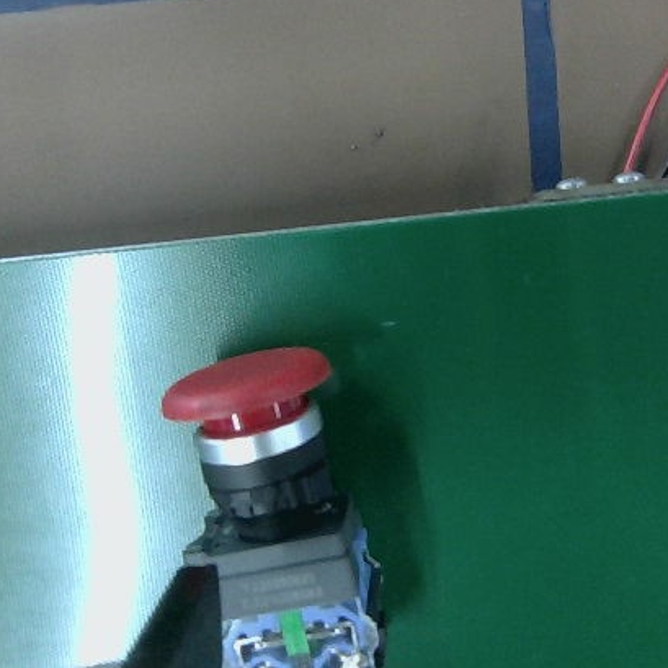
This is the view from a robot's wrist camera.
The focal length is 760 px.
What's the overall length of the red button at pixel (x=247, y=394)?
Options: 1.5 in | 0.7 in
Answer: 1.5 in
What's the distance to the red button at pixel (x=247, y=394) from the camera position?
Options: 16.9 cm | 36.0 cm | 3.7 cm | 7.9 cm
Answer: 16.9 cm
